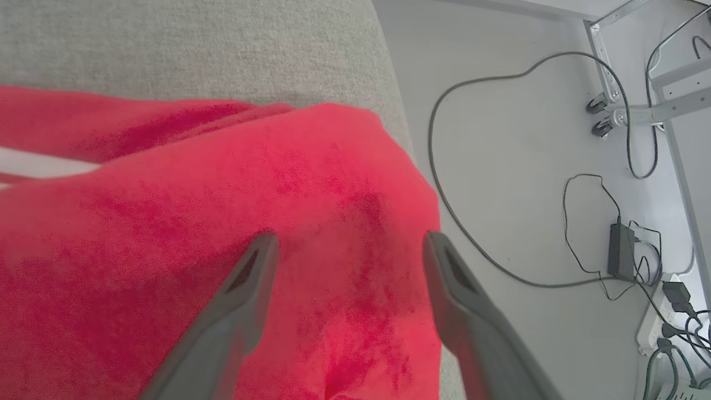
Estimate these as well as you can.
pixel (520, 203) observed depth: 0.628 metres
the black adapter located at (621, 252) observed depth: 0.719 metres
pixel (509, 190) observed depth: 0.622 metres
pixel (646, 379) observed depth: 0.708 metres
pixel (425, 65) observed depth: 0.606 metres
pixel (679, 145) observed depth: 0.822 metres
